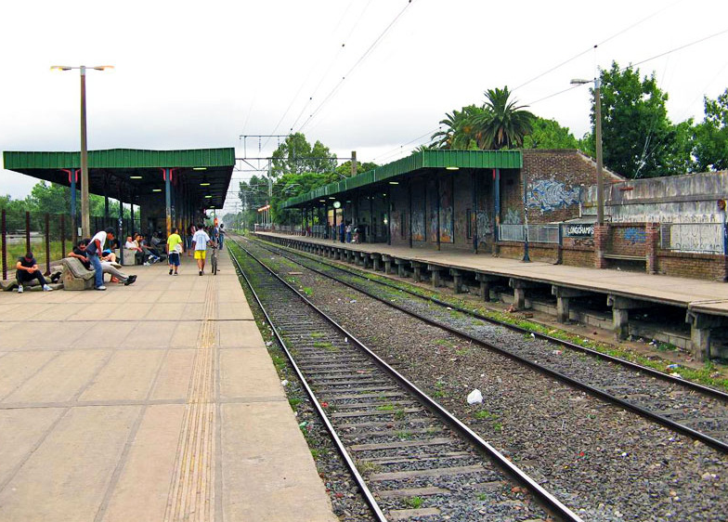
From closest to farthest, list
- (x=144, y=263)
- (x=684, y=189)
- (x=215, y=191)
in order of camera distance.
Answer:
(x=684, y=189) → (x=144, y=263) → (x=215, y=191)

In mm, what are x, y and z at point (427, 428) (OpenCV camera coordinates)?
(621, 1637, 6569)

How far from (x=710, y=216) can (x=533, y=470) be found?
780 inches

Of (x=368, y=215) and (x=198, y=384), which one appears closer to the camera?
(x=198, y=384)

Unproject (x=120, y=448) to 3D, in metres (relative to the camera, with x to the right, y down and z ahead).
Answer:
(-1.94, 1.49, 5.35)

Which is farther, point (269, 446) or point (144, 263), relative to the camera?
point (144, 263)

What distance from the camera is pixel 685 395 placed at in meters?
7.76

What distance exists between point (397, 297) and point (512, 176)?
11.5 m

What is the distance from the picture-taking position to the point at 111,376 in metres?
7.88

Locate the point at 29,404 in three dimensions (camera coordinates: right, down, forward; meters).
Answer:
(-3.30, 1.41, 6.62)

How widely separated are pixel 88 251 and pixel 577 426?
1444 cm

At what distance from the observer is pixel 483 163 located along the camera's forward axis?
2599 cm

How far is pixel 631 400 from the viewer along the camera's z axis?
756cm

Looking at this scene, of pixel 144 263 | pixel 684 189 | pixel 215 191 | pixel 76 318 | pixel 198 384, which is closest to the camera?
pixel 198 384

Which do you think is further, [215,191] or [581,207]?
[215,191]

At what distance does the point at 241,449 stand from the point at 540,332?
8.18 metres

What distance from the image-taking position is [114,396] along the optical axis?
6.99m

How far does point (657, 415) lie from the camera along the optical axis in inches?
264

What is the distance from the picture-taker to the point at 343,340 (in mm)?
11725

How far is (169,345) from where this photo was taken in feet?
32.4

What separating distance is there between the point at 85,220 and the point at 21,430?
16005 mm

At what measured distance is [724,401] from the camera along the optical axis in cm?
739

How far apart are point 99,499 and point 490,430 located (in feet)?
12.1
